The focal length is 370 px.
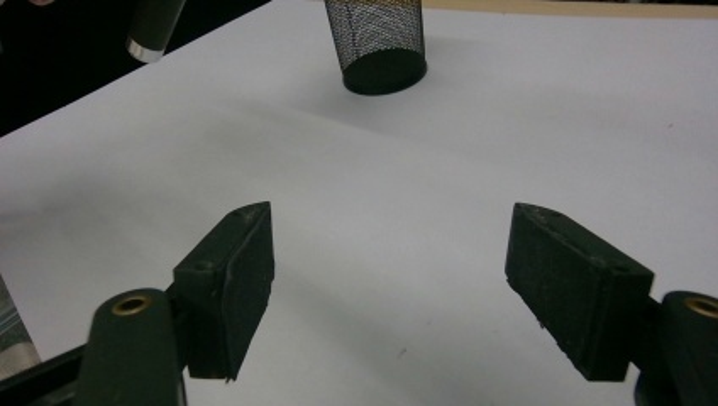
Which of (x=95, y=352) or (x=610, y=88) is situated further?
(x=610, y=88)

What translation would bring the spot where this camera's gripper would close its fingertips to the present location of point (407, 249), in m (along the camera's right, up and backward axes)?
(0.019, -0.020, -0.097)

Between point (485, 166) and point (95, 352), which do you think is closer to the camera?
point (95, 352)

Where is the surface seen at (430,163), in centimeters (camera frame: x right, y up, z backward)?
(5.1, 2.7, -25.7)

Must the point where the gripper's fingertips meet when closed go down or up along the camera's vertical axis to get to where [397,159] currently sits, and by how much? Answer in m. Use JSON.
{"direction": "up", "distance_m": 0.037}

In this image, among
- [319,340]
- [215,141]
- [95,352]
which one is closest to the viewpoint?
[95,352]

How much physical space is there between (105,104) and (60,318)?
1.034ft

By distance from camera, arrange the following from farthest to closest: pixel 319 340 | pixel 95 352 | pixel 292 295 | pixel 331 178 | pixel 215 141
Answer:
pixel 215 141, pixel 331 178, pixel 292 295, pixel 319 340, pixel 95 352

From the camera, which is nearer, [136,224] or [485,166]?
[485,166]

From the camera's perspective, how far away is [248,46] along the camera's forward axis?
48.8 cm

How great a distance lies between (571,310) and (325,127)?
264 mm

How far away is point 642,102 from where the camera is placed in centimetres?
25.7

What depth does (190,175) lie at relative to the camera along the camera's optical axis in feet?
0.999

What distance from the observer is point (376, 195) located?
245 mm

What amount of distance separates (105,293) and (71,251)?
0.064 m

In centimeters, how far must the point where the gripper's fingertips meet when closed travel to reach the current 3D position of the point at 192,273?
6.1

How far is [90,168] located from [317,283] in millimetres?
278

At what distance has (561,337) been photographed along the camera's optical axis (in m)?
0.078

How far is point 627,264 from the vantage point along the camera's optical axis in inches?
2.68

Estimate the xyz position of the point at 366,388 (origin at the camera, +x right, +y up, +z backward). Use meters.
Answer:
(0.004, -0.082, -0.161)

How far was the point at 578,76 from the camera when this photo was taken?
0.295 meters

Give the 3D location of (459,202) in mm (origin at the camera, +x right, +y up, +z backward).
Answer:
(62, 0, -227)

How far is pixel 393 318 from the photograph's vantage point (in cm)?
18.2

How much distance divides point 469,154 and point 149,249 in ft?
0.754

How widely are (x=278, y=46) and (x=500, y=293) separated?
41.4cm

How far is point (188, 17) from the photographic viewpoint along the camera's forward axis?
123.3 cm

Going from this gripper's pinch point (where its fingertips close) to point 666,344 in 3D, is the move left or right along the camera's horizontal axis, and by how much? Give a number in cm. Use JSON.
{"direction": "right", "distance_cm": 4.2}
